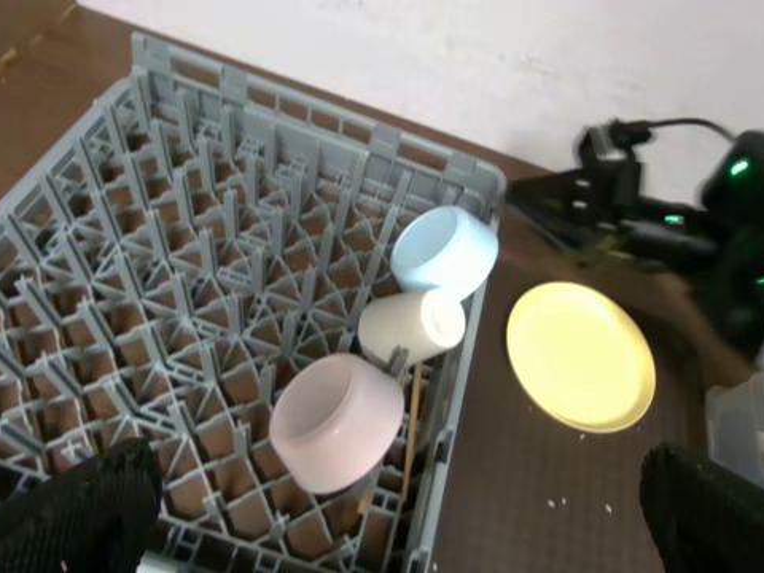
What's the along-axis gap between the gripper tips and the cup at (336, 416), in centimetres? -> About 24.1 centimetres
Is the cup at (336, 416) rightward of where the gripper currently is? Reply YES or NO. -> NO
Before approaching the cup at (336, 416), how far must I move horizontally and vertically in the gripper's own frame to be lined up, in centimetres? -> 4.4 centimetres left / 19.0 centimetres down
